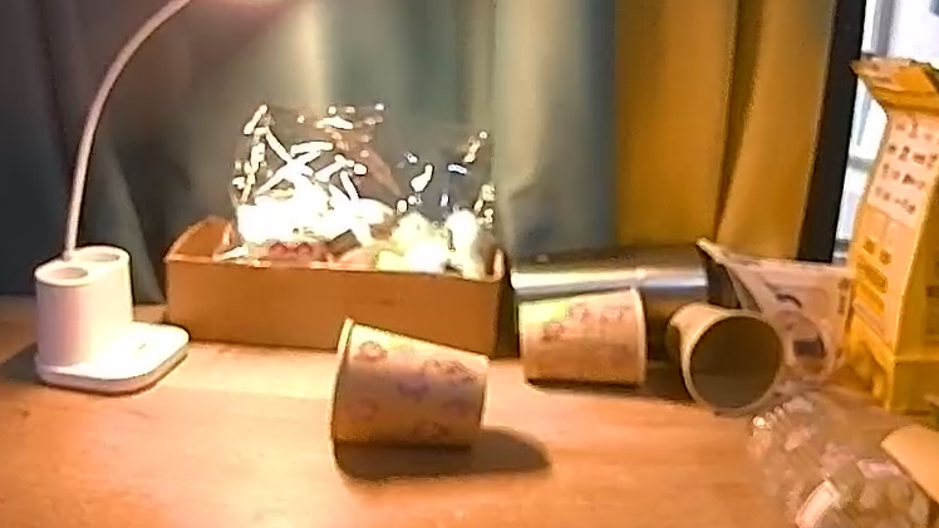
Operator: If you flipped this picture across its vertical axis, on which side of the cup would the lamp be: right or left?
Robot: right
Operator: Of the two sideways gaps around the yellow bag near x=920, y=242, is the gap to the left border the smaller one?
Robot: no
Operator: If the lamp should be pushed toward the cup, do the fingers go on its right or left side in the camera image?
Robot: left
